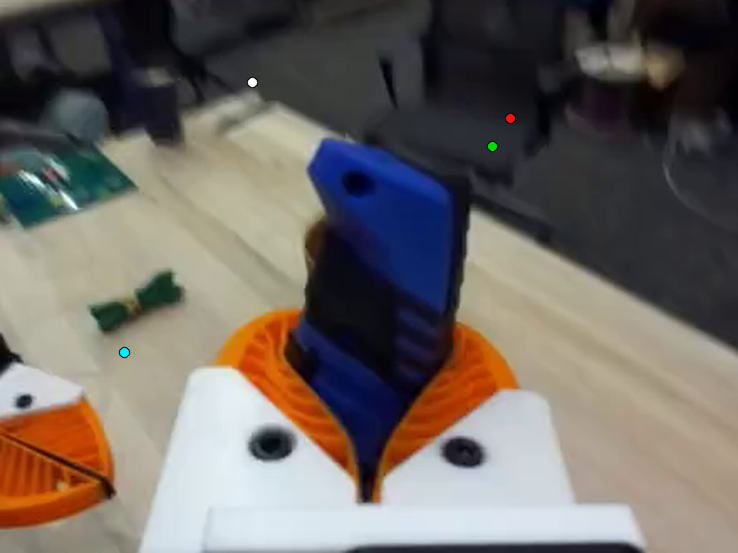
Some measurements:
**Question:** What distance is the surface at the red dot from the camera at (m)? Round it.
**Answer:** roughly 2.0 m

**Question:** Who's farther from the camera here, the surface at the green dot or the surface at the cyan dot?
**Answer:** the surface at the green dot

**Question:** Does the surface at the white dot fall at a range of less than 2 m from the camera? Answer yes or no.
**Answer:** no

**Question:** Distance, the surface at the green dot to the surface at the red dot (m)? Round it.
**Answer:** roughly 0.2 m

